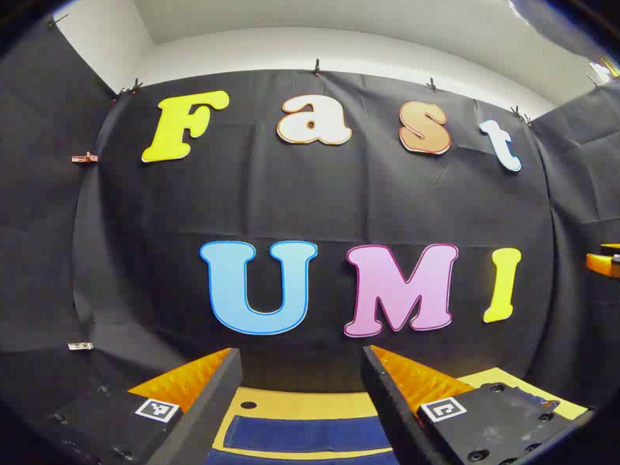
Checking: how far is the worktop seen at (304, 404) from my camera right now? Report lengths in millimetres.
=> Roughly 643mm from the viewpoint.
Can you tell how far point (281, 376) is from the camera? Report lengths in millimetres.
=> Maybe 646mm.
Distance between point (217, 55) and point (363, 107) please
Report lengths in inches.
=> Close to 25.2in.
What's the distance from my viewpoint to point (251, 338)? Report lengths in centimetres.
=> About 64.1cm from the camera.
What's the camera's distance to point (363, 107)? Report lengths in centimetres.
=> Looks like 69.7cm.
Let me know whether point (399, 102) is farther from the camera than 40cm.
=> Yes
